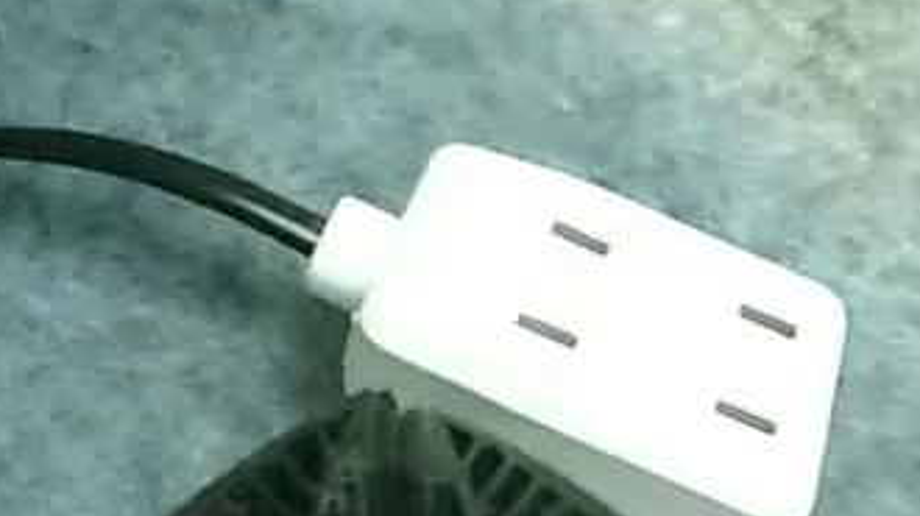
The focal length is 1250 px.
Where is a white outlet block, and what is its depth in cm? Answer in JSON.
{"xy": [603, 369], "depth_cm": 12.6}
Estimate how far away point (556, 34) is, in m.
0.151
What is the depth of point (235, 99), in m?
0.150
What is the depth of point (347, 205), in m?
0.138
